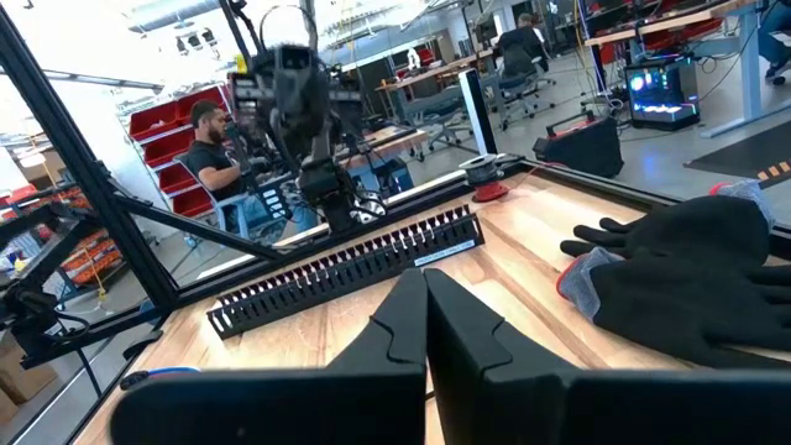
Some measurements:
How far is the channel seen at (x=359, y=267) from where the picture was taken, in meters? 0.557 m
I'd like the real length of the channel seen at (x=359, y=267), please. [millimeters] 395 mm
